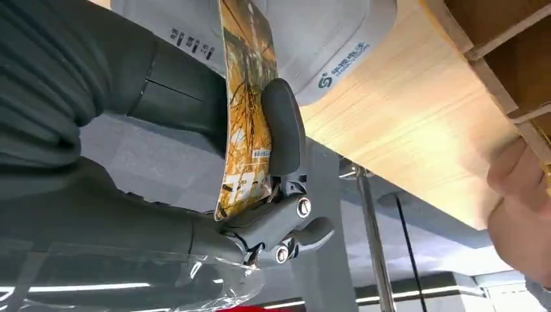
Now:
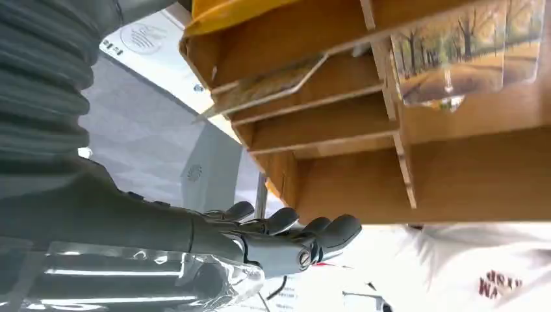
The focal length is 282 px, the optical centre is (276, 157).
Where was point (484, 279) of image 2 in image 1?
out of view
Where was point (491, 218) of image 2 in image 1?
out of view
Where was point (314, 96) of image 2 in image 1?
out of view
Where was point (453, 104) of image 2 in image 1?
out of view
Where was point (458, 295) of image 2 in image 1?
out of view
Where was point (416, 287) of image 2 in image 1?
out of view
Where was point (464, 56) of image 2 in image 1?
out of view
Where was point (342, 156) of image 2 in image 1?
out of view
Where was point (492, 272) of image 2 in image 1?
out of view
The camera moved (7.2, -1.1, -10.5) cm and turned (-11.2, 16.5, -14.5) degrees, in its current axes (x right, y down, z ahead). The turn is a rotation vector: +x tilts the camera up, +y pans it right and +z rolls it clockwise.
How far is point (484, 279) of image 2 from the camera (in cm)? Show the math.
Same point in image 1: out of view, so can't triangulate
Estimated depth ≈ 64.5 cm
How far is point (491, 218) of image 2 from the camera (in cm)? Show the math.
Same point in image 1: out of view, so can't triangulate
Estimated depth ≈ 18.3 cm
